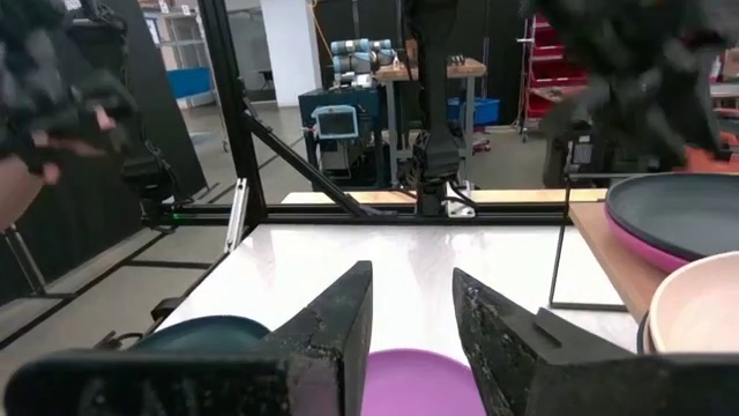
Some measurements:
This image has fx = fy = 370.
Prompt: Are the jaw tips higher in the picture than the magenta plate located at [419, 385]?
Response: Yes.

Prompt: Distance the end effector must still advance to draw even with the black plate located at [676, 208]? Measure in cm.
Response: 22.1 cm.

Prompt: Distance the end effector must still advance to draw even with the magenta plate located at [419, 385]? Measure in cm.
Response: 18.8 cm.

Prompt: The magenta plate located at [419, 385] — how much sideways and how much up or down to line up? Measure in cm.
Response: 3.8 cm right, then 23.7 cm down.

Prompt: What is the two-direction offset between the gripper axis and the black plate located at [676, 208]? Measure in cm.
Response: 26.8 cm right, then 6.2 cm down.

